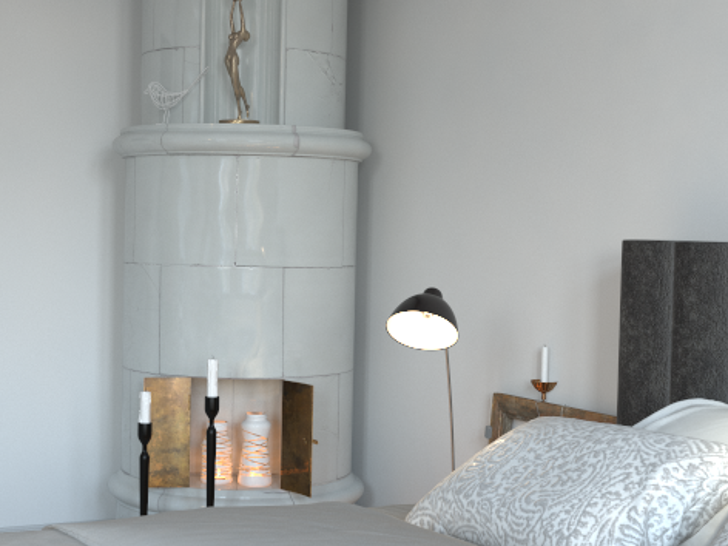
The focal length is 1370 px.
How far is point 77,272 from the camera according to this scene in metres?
4.36

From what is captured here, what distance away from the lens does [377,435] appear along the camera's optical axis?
168 inches

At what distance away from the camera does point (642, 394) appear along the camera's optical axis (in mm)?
2970

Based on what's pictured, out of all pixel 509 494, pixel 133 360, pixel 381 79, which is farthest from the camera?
pixel 381 79

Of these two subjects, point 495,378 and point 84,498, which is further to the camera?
point 84,498

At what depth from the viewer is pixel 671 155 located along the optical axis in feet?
10.3

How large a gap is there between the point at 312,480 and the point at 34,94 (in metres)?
1.50

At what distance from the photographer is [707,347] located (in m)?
2.81

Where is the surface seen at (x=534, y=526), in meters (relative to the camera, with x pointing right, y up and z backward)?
(0.26, -0.39, -2.10)

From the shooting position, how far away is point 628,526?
203 cm

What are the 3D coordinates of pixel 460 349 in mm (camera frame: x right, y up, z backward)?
(268, -215, -3872)

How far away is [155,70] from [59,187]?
59 cm

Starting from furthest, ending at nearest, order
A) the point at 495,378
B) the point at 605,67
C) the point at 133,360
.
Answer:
the point at 133,360
the point at 495,378
the point at 605,67

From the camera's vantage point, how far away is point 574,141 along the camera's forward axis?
3.44 m

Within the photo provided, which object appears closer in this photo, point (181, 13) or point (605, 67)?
point (605, 67)

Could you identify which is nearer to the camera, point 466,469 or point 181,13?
point 466,469

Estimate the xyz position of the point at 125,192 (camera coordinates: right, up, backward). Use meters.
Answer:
(-0.71, 0.24, -4.06)

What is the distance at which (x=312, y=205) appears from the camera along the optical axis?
389cm

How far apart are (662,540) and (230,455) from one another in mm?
2053

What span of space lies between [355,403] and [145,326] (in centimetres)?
81

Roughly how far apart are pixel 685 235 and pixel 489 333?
2.58 ft

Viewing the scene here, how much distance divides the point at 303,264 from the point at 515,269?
618 millimetres

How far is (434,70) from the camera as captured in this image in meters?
4.00
